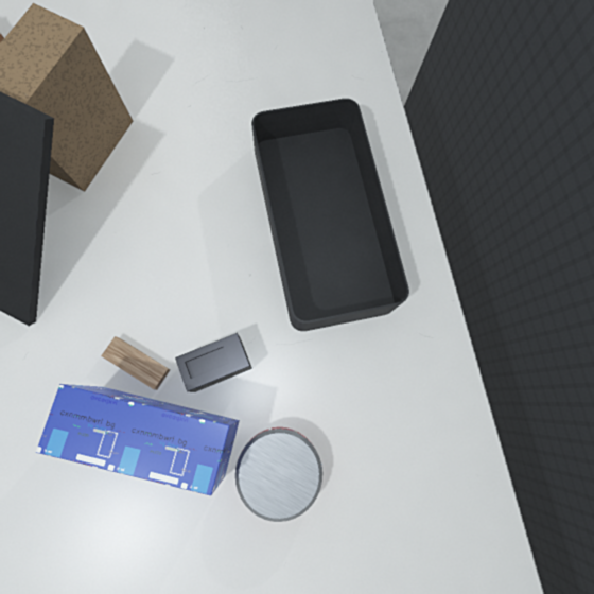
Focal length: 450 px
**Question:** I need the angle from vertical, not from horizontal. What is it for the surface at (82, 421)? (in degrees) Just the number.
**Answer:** 90

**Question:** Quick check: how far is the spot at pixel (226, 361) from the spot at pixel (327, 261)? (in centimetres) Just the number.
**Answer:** 16

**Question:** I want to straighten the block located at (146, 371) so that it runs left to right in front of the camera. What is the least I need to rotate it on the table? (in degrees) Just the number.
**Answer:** 31

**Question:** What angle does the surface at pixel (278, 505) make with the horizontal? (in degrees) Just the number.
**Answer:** 0

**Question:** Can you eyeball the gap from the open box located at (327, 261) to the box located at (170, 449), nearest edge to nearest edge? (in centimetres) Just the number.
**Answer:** 11

